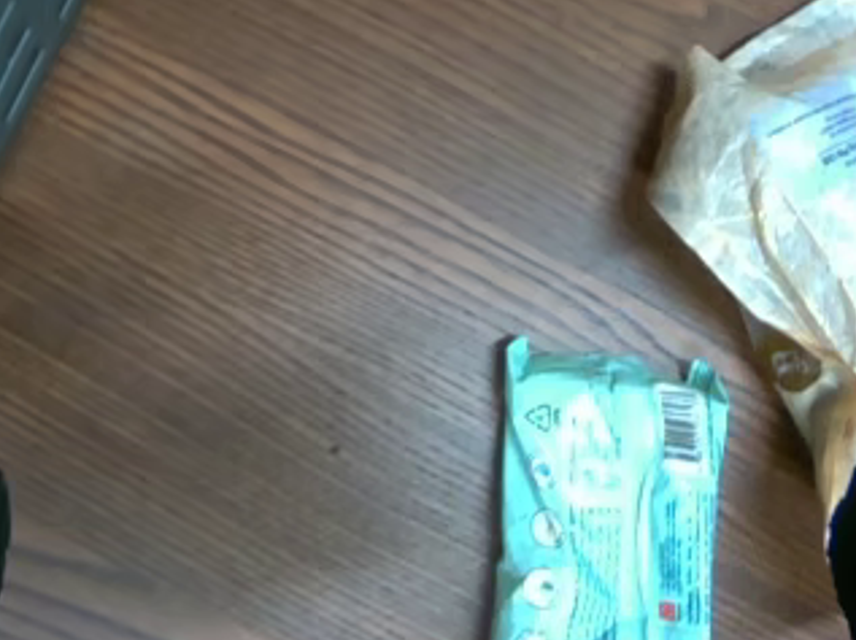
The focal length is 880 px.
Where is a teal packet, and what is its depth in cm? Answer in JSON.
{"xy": [611, 457], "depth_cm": 29.4}
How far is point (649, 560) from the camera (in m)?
0.28
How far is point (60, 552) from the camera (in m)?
0.29
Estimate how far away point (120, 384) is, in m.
0.30
